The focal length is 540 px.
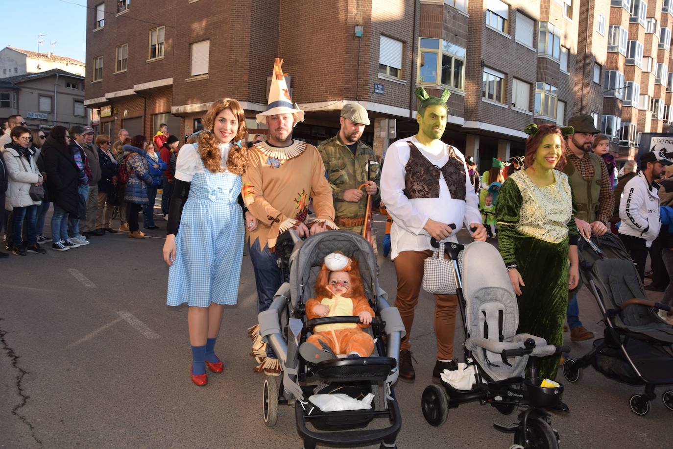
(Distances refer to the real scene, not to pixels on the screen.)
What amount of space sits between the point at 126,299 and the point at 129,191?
16.7 ft

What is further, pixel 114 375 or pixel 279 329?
pixel 114 375

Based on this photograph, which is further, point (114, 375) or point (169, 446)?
point (114, 375)

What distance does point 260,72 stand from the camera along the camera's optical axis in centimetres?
2219

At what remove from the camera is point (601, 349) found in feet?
14.3

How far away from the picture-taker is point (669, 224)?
7.26 metres

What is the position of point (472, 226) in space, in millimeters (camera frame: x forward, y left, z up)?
(4266, -1083, -14)

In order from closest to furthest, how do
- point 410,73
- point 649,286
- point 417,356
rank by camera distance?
point 417,356 → point 649,286 → point 410,73

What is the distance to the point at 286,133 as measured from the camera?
4320mm

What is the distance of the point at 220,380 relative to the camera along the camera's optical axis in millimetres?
4340

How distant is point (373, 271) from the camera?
376 centimetres

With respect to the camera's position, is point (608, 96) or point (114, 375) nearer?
point (114, 375)

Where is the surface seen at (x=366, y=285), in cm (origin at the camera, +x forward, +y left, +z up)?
(390, -22, -44)

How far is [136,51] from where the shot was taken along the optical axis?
29.5 m

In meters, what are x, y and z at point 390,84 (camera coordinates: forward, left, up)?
(21.11, -2.13, 5.49)

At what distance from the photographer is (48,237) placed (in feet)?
33.8

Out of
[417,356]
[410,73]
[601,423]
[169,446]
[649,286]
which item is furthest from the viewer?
[410,73]

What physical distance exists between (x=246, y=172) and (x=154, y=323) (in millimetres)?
2308

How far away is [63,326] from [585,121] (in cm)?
565

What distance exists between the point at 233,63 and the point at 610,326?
20.1 m

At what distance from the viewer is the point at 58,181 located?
9.03m

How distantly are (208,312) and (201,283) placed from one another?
0.32 m

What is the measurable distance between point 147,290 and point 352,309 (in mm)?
4183
